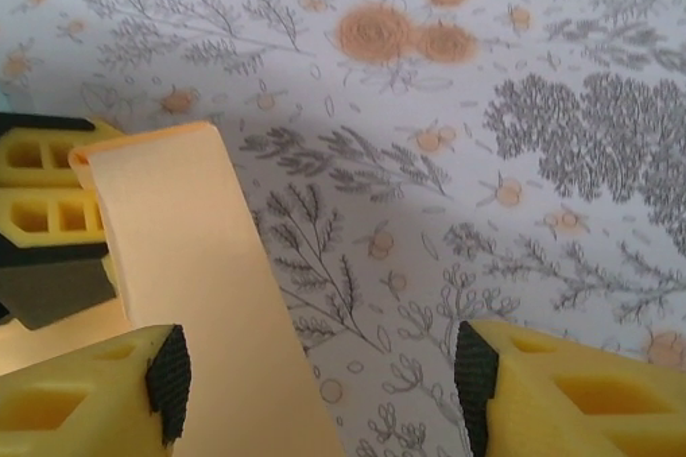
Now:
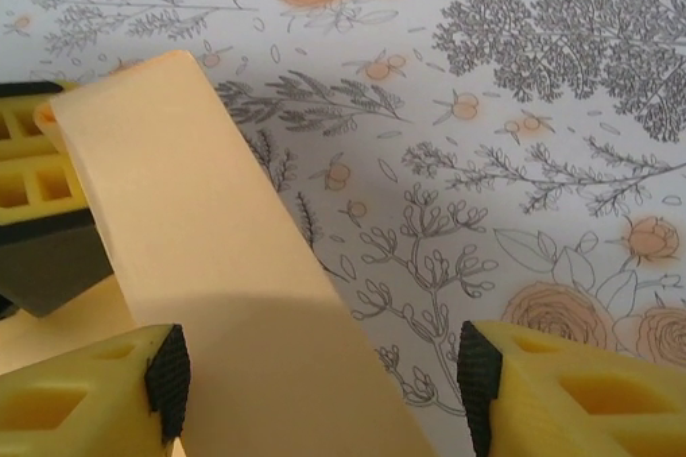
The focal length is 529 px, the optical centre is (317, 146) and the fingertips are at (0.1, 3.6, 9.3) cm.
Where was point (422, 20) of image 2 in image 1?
[475, 95]
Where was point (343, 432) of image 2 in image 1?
out of view
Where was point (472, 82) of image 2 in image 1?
[517, 168]
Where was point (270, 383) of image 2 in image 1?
out of view
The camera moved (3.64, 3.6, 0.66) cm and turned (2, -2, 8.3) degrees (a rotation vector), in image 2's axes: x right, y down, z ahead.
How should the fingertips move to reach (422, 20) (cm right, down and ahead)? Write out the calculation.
Match in image 1: (475, 95)
Lens distortion: small
With the camera's turn undone = (475, 95) rotated by (-2, 2, -8.3) degrees = (487, 89)
Shift in y = 89 - 20 = 69 px
Pixels from centre = 89 - 146 = -57 px
Depth = (focal length × move down - pixels from centre × move ahead) / shift = (529 × 3.6 - (-57) × 0.66) / 69 = (1904.4 - (-37.62)) / 69 = 1942.02 / 69 = 28.1 cm
Right of the camera = (x - centre x) × depth / focal length = (422 - 317) × 28.1 / 529 = 5.6 cm
Down from the camera = (y - centre y) × depth / focal length = (20 - 146) × 28.1 / 529 = -6.7 cm
Offset = (right, down, depth) - fingertips = (5.6, -6.7, 28.1) - (0.1, 3.6, 9.3) = (5.5, -10.3, 18.8) cm
Between the fingers? no
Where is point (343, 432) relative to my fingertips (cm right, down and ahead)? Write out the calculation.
Match in image 1: out of view, so can't triangulate
Depth by eye ≈ 9.7 cm
Right of the camera = (x - centre x) × depth / focal length = (343 - 317) × 9.7 / 529 = 0.5 cm
Down from the camera = (y - centre y) × depth / focal length = (432 - 146) × 9.7 / 529 = 5.2 cm
Offset = (right, down, depth) - fingertips = (0.5, 5.2, 9.7) - (0.1, 3.6, 9.3) = (0.4, 1.6, 0.4) cm
Between the fingers? maybe
